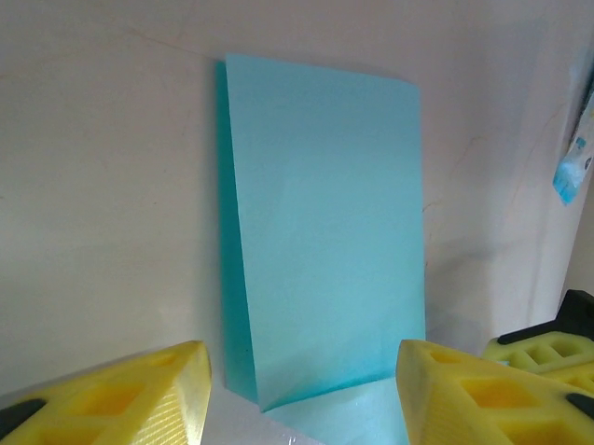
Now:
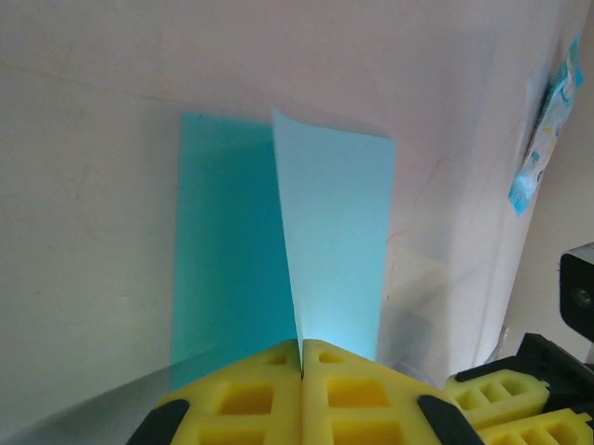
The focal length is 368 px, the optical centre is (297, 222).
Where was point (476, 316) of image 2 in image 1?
[522, 306]
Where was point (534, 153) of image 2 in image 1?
[580, 139]
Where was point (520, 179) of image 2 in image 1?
[565, 166]
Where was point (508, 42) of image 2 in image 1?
[544, 26]
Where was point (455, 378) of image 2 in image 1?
[497, 341]
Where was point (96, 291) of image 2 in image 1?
[194, 210]
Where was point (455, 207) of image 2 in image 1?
[493, 186]
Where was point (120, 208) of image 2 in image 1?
[212, 148]
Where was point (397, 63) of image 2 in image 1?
[429, 44]
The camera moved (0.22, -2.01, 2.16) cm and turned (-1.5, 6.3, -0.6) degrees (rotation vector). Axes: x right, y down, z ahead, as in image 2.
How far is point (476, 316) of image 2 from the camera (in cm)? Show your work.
Same point in image 1: (522, 306)
Lens distortion: small
Without the rotation = (522, 306) rotated by (1.5, -6.3, 0.6) degrees = (468, 293)
Parallax in y = 293 - 316 = -23 px
Pixels from centre = 293 - 222 = 71 px
Depth = (focal length × move down - pixels from centre × move ahead) / parallax = (368 × (-2.01) - 71 × 2.16) / (-23) = (-739.68 - 153.36) / (-23) = -893.04 / (-23) = 38.8 cm
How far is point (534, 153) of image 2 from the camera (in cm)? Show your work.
Same point in image 1: (580, 139)
Lens distortion: small
Without the rotation = (580, 139) rotated by (1.5, -6.3, 0.6) degrees = (523, 138)
Parallax in y = 138 - 153 = -15 px
Pixels from centre = 138 - 222 = -84 px
Depth = (focal length × move down - pixels from centre × move ahead) / parallax = (368 × (-2.01) - (-84) × 2.16) / (-15) = (-739.68 - (-181.44)) / (-15) = -558.24 / (-15) = 37.2 cm
